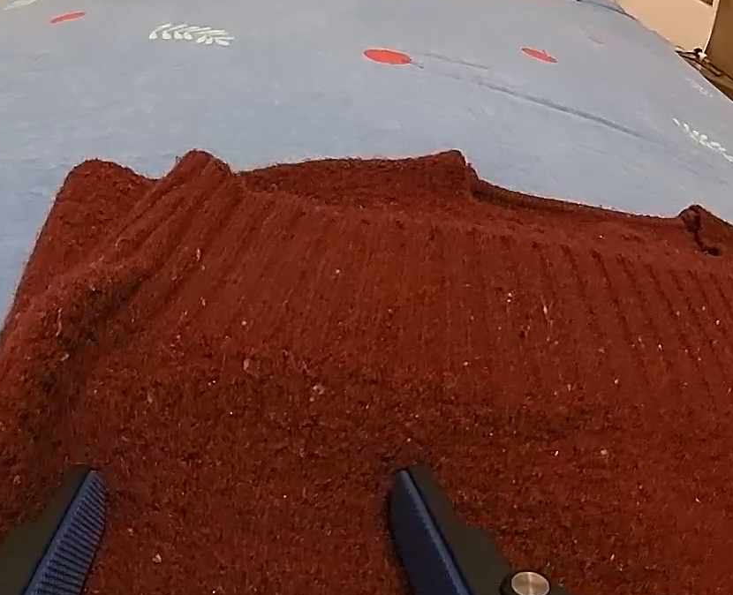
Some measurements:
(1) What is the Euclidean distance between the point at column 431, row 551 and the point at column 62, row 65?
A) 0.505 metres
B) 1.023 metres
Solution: A) 0.505 metres
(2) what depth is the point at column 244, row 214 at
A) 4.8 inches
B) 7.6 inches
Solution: B) 7.6 inches
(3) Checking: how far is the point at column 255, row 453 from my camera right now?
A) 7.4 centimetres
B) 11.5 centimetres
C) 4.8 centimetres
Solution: B) 11.5 centimetres
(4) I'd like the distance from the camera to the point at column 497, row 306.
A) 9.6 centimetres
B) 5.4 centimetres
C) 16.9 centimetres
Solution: C) 16.9 centimetres
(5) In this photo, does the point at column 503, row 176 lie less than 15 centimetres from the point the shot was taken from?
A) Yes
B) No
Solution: B) No
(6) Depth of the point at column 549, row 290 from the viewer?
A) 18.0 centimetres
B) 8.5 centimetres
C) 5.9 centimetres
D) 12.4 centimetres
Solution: A) 18.0 centimetres
